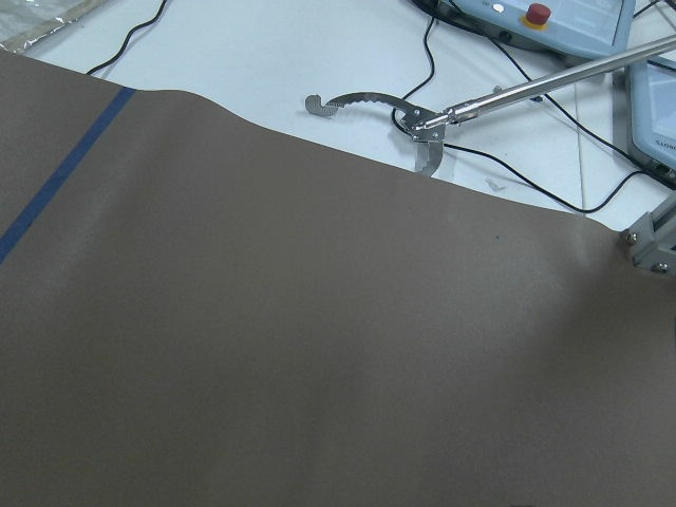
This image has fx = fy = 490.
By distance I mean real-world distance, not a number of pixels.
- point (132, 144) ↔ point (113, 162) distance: 19mm
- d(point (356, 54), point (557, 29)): 263mm
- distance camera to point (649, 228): 319mm
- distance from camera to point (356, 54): 594mm
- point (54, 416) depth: 226mm
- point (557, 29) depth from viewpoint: 626mm
